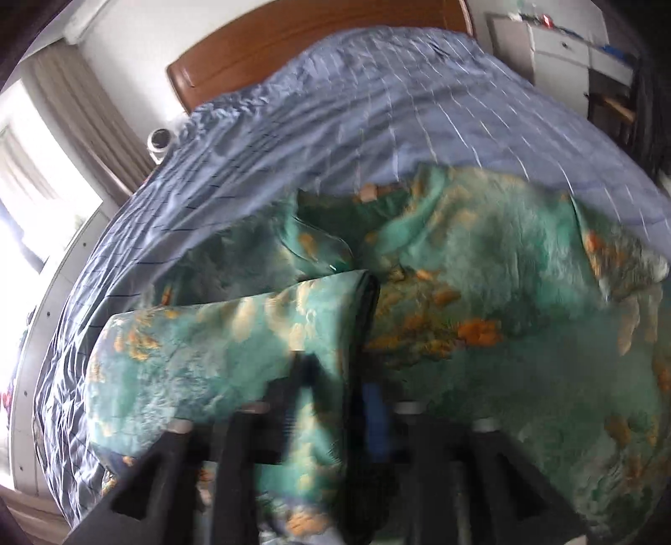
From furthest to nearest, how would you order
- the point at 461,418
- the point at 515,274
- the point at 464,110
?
the point at 464,110 → the point at 515,274 → the point at 461,418

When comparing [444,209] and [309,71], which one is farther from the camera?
[309,71]

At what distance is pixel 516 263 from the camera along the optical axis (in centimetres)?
13.0

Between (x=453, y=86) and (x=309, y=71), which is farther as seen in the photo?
(x=309, y=71)

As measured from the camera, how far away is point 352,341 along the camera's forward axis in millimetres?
108

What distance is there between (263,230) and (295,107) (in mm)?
640

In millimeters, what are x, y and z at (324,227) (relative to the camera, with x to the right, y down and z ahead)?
(-5, -51, 204)

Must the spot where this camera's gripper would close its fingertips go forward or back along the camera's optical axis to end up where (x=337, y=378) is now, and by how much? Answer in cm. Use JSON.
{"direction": "back", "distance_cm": 3.1}

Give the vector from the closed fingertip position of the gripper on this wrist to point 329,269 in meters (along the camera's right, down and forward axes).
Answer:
(-0.001, -0.051, 0.052)

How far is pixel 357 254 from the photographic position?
0.606 feet

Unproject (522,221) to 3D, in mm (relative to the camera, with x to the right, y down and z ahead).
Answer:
(133, -48, 138)

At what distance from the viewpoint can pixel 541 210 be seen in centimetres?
13.2

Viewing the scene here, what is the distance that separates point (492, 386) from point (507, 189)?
14.6cm

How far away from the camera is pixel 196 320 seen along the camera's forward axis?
0.540ft

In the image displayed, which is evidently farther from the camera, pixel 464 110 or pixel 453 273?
pixel 464 110

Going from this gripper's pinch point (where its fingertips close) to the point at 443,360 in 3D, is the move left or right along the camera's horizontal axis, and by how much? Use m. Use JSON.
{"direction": "right", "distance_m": 0.058}

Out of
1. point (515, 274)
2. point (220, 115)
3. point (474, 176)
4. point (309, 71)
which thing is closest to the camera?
point (515, 274)

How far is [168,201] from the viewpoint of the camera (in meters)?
0.500

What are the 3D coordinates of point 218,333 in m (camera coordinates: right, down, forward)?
(-0.073, 0.028, 0.157)

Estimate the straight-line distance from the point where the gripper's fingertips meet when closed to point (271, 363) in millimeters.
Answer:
33

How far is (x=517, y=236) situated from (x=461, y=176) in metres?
0.072

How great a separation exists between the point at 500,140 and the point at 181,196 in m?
0.588

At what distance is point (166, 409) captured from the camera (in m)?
0.140

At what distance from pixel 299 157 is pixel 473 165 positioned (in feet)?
0.830

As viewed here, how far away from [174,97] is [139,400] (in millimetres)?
2010

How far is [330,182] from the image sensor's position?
0.935ft

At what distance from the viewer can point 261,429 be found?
68 mm
